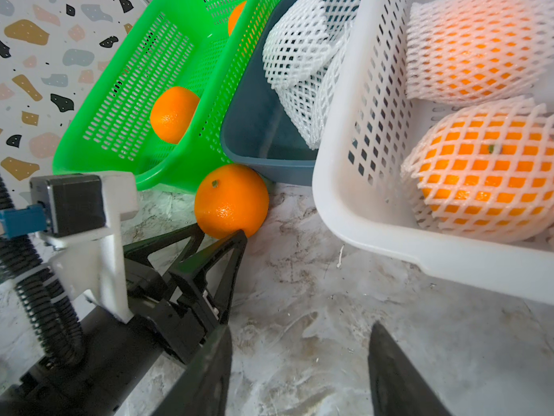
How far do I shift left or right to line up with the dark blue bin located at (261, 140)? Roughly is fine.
left by 2 in

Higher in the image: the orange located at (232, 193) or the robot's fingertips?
the orange located at (232, 193)

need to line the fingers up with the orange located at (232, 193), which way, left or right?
left

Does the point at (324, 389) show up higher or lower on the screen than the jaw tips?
lower

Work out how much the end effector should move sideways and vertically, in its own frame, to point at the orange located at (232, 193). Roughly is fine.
left by 3 in, down by 1 in

